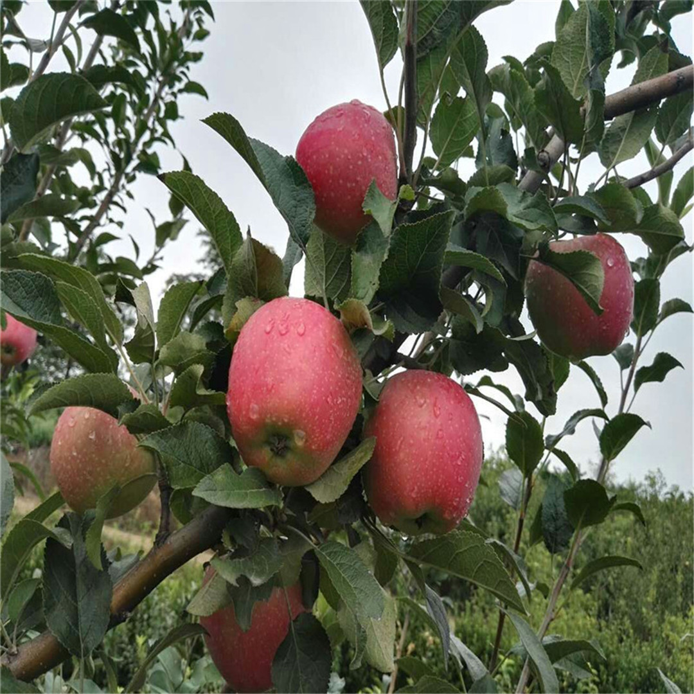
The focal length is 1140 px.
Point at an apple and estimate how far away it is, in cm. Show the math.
Location: (293, 389)
Opposite edges: (288, 485), (297, 299)
Span in the image = √((297 − 288)² + (485 − 299)²) = 186 px
Real span ≈ 8.8 cm
Distance from the camera = focal length × real span / span in the image = 1140 × 8.8 / 186 = 53.9 cm
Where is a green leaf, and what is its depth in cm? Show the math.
Location: (75, 592)
Opposite edges: (65, 516), (85, 657)
Span in the image = √((85 − 65)² + (657 − 516)²) = 142 px
Real span ≈ 7.6 cm
Distance from the camera = focal length × real span / span in the image = 1140 × 7.6 / 142 = 61.0 cm
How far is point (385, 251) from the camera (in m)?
0.546
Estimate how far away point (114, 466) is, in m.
0.685
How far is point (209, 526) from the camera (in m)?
0.576
